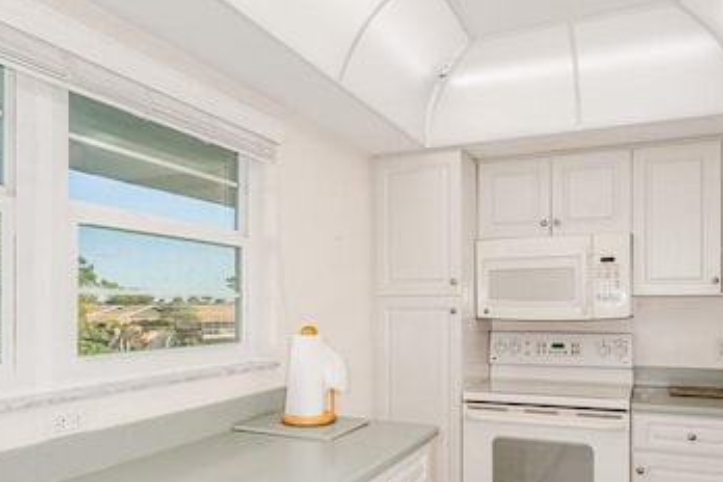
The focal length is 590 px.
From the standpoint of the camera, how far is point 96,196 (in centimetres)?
172

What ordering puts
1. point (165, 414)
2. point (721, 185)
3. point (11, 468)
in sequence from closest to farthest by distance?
point (11, 468)
point (165, 414)
point (721, 185)

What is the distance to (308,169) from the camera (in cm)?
261

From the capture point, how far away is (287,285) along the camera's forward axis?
240 cm

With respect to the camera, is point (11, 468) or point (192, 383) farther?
point (192, 383)

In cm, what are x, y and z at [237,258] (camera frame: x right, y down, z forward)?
(-47, 8, 225)

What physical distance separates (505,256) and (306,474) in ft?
5.80

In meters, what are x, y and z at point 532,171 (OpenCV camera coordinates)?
(0.89, -0.35, 3.07)

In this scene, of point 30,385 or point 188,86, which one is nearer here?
point 30,385

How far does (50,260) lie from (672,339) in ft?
9.31

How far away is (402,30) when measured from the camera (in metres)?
2.33

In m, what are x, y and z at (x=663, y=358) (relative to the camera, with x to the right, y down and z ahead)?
(1.59, 0.62, 2.95)

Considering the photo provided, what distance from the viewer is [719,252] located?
8.76 ft

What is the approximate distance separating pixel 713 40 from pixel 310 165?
1.68 meters

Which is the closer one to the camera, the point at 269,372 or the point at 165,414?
the point at 165,414

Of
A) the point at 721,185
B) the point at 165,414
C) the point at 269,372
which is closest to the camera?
the point at 165,414

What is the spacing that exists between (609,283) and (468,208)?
788 mm

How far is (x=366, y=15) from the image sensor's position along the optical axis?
6.96ft

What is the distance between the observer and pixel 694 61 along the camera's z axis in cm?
241

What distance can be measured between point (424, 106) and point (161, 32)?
1.35 meters

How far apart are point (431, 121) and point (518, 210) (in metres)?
0.66

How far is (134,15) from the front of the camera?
1720 mm

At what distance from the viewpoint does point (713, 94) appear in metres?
2.38
